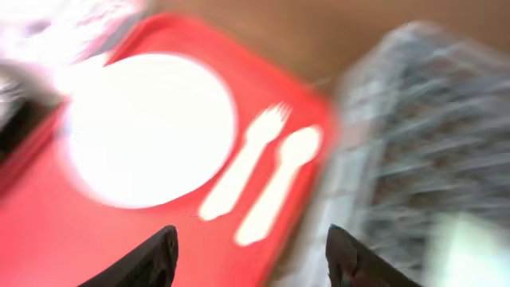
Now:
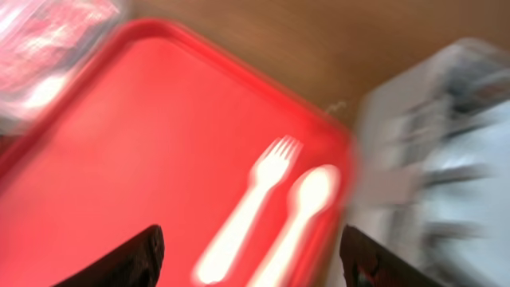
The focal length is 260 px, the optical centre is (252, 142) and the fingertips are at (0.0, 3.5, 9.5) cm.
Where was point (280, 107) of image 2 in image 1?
[274, 79]
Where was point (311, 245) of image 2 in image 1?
[299, 188]
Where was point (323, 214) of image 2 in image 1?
[310, 163]
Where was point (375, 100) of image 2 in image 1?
[351, 76]
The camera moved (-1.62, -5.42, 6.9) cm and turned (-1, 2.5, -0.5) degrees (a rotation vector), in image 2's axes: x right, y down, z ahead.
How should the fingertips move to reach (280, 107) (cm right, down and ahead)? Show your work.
In image 1: (274, 79)
Lens distortion: small
Without the rotation = (274, 79) rotated by (1, -2.5, 0.5) degrees = (263, 75)
Parallax in y = 75 - 107 = -32 px
Pixels from centre = 75 - 142 = -67 px
Depth = (focal length * move down - pixels from centre * move ahead) / parallax = (260 * (-5.42) - (-67) * 6.9) / (-32) = (-1409.2 - (-462.3)) / (-32) = -946.9 / (-32) = 29.6 cm
Right of the camera = (x - centre x) * depth / focal length = (280 - 252) * 29.6 / 260 = 3.2 cm
Down from the camera = (y - centre y) * depth / focal length = (107 - 142) * 29.6 / 260 = -4.0 cm
Offset = (right, down, depth) - fingertips = (3.2, -4.0, 29.6) - (0.0, 3.5, 9.5) = (3.2, -7.5, 20.1) cm
Between the fingers? no
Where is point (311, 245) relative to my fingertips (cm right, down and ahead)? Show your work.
In image 1: (299, 188)
Lens distortion: small
Without the rotation = (299, 188) rotated by (1, -2.5, 0.5) degrees = (287, 183)
Parallax in y = 183 - 245 = -62 px
Pixels from centre = 183 - 142 = 41 px
Depth = (focal length * move down - pixels from centre * move ahead) / parallax = (260 * (-5.42) - 41 * 6.9) / (-62) = (-1409.2 - 282.9) / (-62) = -1692.1 / (-62) = 27.3 cm
Right of the camera = (x - centre x) * depth / focal length = (311 - 252) * 27.3 / 260 = 6.2 cm
Down from the camera = (y - centre y) * depth / focal length = (245 - 142) * 27.3 / 260 = 10.8 cm
Offset = (right, down, depth) - fingertips = (6.2, 10.8, 27.3) - (0.0, 3.5, 9.5) = (6.2, 7.3, 17.8) cm
Between the fingers? no
